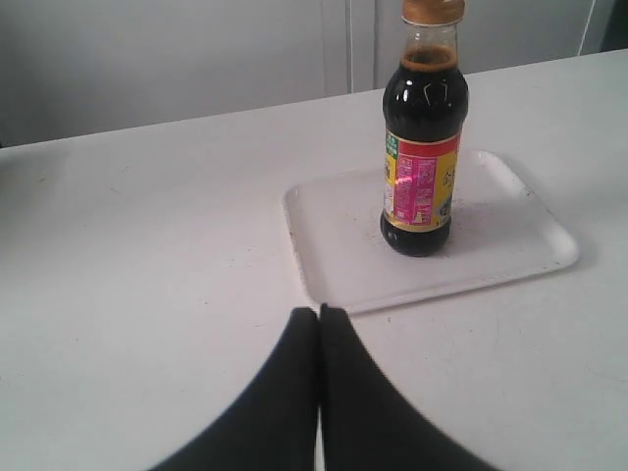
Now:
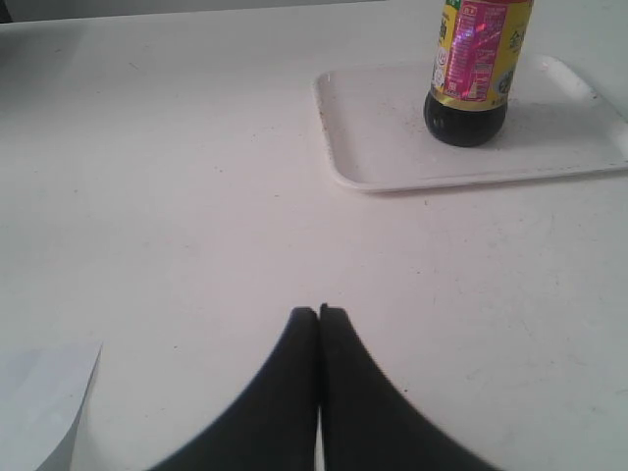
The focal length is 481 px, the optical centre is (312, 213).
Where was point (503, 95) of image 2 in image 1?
[445, 216]
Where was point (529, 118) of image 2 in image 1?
[472, 219]
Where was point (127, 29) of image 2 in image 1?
[106, 149]
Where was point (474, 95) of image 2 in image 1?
[420, 221]
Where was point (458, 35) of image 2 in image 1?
[400, 178]
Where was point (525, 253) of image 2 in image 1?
[475, 367]
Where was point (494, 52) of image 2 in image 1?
[431, 190]
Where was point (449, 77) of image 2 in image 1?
[397, 207]
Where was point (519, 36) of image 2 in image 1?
[450, 175]
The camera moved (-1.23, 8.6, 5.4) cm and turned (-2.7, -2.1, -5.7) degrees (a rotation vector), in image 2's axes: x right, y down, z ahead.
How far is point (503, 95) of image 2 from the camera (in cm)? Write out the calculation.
Same point in image 1: (445, 216)
Lens distortion: small
Without the rotation = (445, 216) rotated by (2.7, 2.1, 5.7) degrees = (464, 207)
Disparity in y = 207 − 95 = 112 px
Pixels from centre = 207 − 213 = -6 px
Depth = (focal length × move down − pixels from centre × move ahead) / disparity = (481 × 8.6 − (-6) × 5.4) / 112 = (4136.6 − (-32.4)) / 112 = 4169 / 112 = 37.2 cm
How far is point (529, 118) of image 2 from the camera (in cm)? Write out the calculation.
Same point in image 1: (472, 219)
Lens distortion: small
Without the rotation = (472, 219) rotated by (2.7, 2.1, 5.7) degrees = (491, 213)
Disparity in y = 213 − 118 = 95 px
Pixels from centre = 213 − 213 = 0 px
Depth = (focal length × move down − pixels from centre × move ahead) / disparity = (481 × 8.6 − 0 × 5.4) / 95 = (4136.6 − 0) / 95 = 4136.6 / 95 = 43.5 cm
